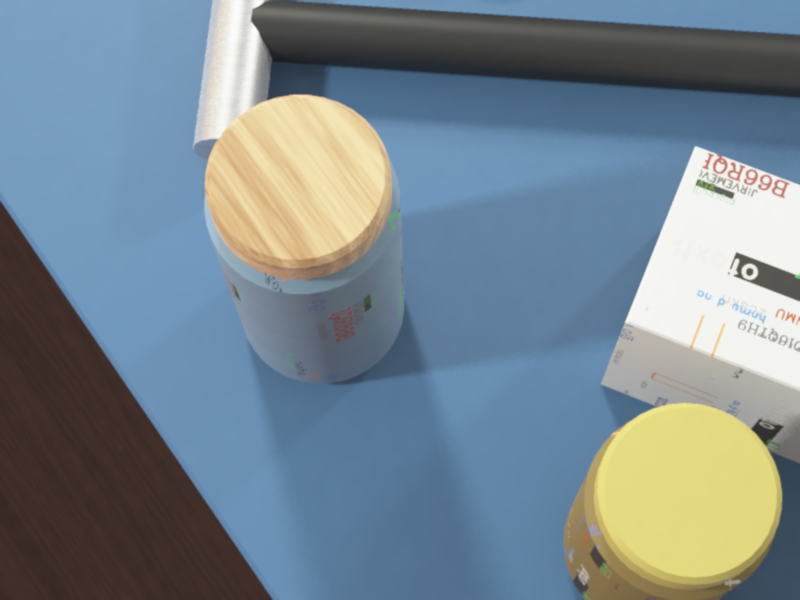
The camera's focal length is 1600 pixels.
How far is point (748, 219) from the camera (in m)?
0.552
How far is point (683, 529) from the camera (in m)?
0.493
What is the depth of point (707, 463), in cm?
49.9
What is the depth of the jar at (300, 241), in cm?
51.9
